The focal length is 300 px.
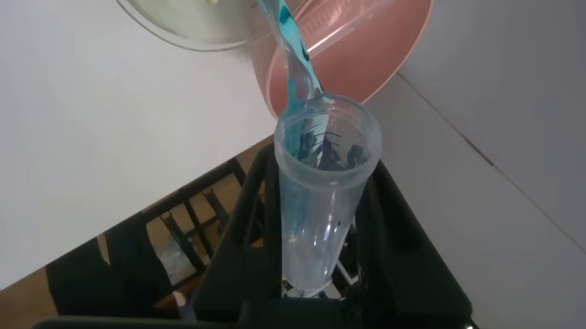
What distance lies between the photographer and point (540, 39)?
238 millimetres

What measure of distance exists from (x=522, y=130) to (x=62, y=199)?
456mm

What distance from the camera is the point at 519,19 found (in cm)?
24.3

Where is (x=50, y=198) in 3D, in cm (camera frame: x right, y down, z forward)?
(-22.1, 2.9, 27.1)

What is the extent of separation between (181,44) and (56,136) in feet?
0.393

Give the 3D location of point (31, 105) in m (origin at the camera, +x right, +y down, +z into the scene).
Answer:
(-0.174, -0.042, 0.197)

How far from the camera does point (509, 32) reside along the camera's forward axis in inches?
10.04

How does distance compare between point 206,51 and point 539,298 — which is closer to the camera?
point 206,51

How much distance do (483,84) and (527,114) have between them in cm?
5.1

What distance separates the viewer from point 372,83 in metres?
0.288

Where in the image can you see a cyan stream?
(292, 46)

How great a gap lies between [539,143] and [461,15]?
0.146 m

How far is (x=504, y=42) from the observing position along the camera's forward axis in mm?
265

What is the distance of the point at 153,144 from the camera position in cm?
28.9

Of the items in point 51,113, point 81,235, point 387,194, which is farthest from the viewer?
point 81,235

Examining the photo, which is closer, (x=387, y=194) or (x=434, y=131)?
(x=387, y=194)

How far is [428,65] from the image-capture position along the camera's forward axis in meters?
0.362

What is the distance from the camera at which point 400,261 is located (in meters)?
0.074
